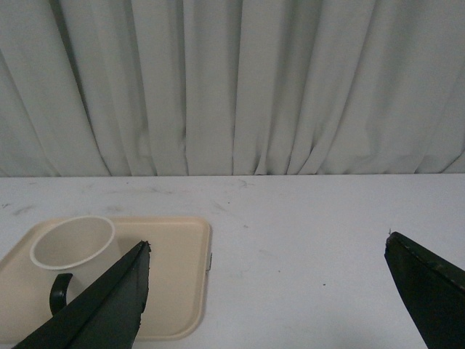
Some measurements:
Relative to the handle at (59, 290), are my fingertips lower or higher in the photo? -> higher
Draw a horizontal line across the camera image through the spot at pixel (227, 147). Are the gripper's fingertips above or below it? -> below
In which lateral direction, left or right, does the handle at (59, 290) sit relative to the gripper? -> left
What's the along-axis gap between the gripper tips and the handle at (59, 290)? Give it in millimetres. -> 125 millimetres
